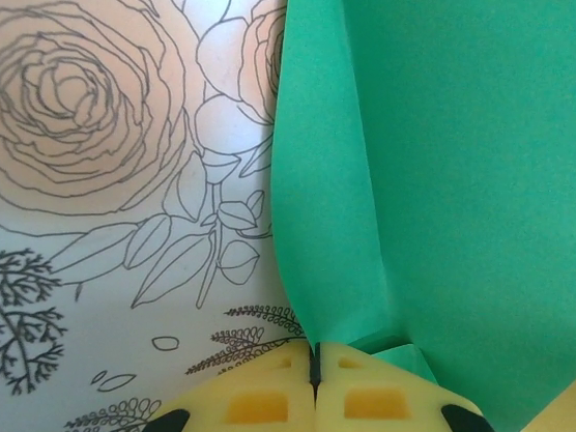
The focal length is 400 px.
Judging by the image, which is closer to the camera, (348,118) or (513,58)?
(513,58)

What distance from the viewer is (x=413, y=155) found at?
8.7 centimetres

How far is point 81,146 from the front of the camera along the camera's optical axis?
0.06m

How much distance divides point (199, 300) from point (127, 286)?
1.4 centimetres

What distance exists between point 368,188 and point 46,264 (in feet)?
0.22

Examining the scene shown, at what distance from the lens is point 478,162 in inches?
3.11

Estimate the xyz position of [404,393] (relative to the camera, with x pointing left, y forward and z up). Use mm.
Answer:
(-20, 67, -30)

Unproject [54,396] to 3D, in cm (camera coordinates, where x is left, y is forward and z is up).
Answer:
(3.8, 6.8, -3.0)

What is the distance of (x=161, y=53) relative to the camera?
0.07 m

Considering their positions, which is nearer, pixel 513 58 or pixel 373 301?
pixel 513 58

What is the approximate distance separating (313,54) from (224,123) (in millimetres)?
24

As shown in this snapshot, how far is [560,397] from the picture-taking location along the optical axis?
0.369 ft

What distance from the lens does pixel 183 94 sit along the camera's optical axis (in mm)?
70

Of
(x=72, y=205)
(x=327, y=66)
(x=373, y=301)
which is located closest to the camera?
(x=72, y=205)

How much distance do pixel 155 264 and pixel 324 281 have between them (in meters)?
0.04

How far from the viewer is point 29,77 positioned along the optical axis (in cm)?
5.7

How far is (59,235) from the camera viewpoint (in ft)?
0.21

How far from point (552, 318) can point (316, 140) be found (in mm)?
63

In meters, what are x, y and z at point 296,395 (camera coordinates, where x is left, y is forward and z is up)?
(-0.002, 0.068, -0.030)

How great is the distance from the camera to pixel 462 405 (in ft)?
0.20

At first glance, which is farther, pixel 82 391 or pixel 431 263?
pixel 431 263

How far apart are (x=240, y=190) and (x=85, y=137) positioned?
29 millimetres

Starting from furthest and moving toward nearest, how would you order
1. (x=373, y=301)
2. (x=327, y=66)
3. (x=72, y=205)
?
(x=373, y=301)
(x=327, y=66)
(x=72, y=205)
